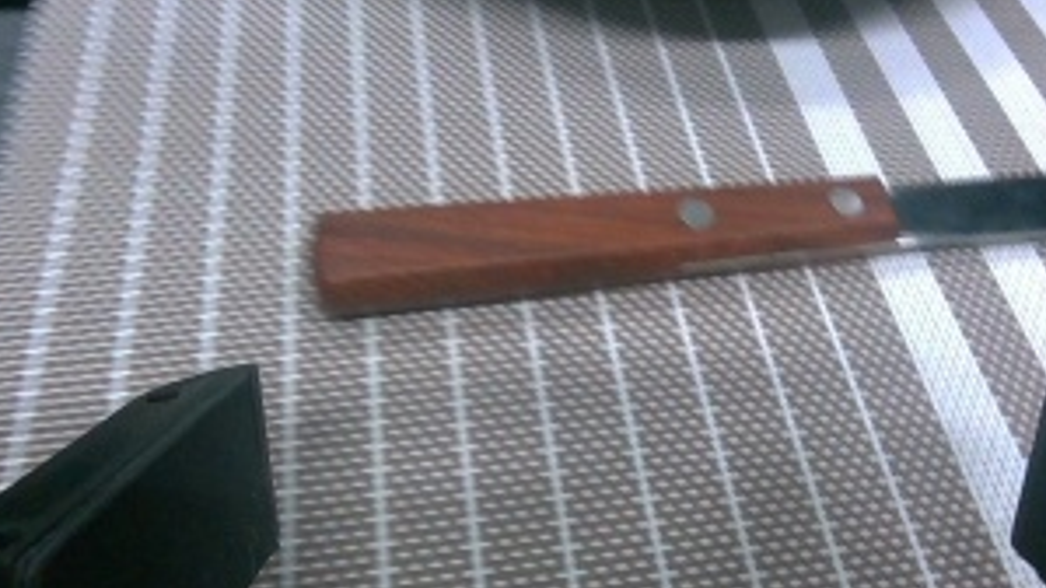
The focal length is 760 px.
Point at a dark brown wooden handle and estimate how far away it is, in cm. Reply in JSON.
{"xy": [407, 257], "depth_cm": 11.9}
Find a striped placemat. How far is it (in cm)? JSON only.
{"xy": [641, 484], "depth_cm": 11.5}
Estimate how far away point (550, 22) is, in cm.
16.7
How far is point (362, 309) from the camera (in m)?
0.120
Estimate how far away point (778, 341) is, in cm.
13.0
